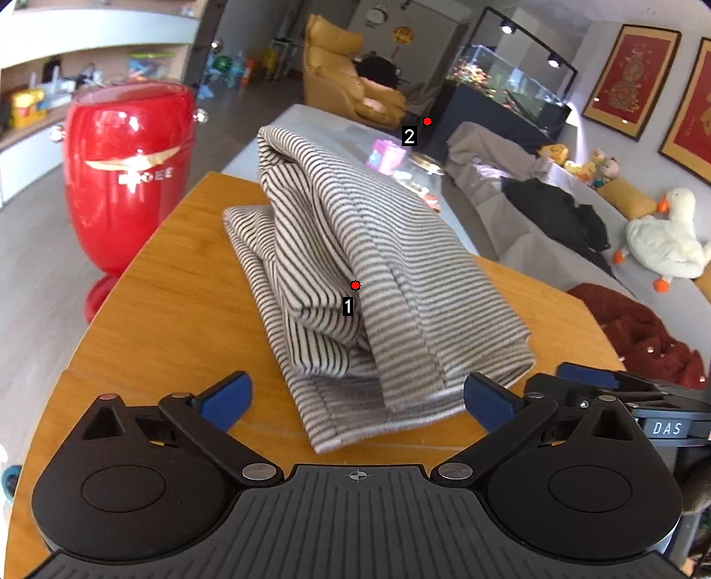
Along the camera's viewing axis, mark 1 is 15.2 cm out.
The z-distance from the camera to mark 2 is 233.8 cm.
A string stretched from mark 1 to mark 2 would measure 263.4 cm.
